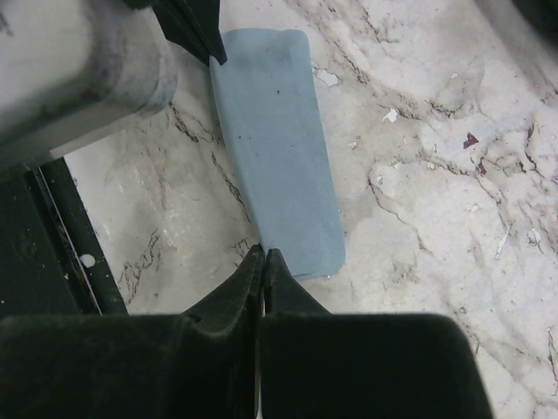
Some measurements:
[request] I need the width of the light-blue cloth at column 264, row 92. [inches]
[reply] 2.0 inches
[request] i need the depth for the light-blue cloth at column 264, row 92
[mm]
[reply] 185 millimetres
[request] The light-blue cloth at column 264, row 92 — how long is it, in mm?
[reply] 140 millimetres
